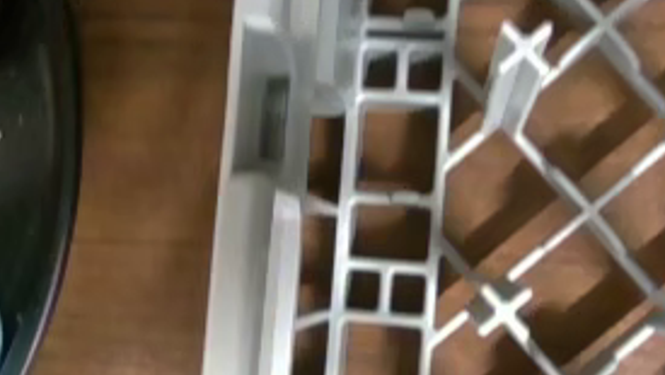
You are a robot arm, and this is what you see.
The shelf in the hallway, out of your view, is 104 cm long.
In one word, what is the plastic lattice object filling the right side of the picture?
Rack
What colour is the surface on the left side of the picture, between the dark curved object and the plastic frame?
Brown
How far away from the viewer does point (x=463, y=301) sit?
I'd estimate 24.7 cm.
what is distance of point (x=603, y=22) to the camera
It's about 22.5 cm away.
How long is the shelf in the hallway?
104 cm
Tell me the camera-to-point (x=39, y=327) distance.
24.8 cm.
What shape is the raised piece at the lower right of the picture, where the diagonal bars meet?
A cross
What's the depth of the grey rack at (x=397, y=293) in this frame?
Close to 24.6 cm.
